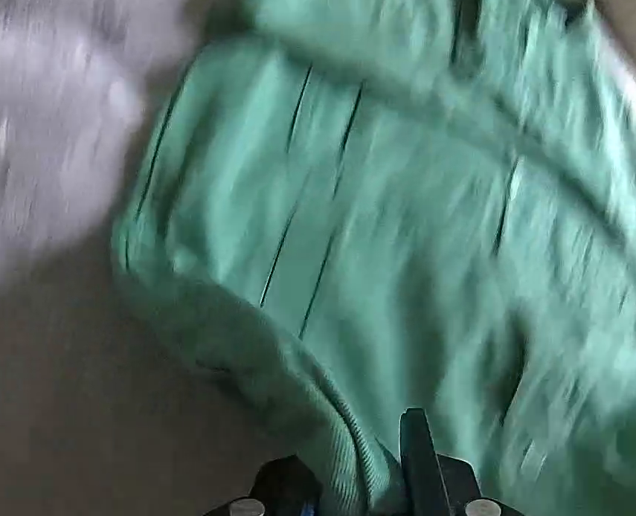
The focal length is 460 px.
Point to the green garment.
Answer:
[399,184]

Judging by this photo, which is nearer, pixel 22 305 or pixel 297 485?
pixel 297 485

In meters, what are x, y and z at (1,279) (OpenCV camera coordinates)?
(-0.146, 0.006, 0.174)

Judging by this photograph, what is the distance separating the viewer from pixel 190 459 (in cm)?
19.6

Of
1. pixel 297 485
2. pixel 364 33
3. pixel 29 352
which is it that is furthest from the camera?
pixel 364 33

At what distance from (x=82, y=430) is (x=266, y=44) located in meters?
0.205

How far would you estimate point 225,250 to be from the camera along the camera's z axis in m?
0.182

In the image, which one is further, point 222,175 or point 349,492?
point 222,175

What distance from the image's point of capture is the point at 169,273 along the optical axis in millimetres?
168

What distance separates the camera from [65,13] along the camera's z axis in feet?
0.643

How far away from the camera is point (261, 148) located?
0.206 m

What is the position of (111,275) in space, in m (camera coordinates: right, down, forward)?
(-0.098, 0.007, 0.202)

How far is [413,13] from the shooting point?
0.253 meters

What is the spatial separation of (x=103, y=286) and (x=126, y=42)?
12.7cm

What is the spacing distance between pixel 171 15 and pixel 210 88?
7.1 centimetres

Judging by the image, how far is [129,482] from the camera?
180 millimetres

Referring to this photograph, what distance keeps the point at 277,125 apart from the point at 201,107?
0.037 metres

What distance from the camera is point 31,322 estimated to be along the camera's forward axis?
0.178m
